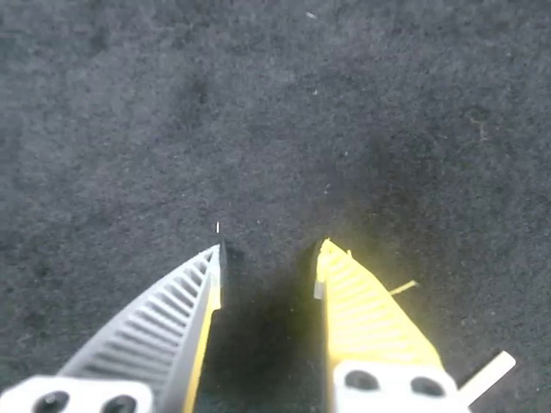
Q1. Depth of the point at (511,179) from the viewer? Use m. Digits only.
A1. 0.130

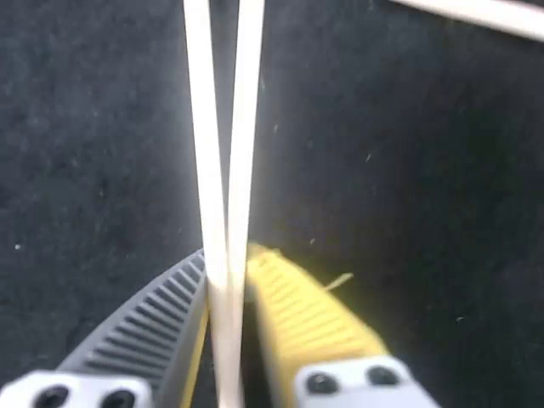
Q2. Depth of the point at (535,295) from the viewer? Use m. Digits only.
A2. 0.129

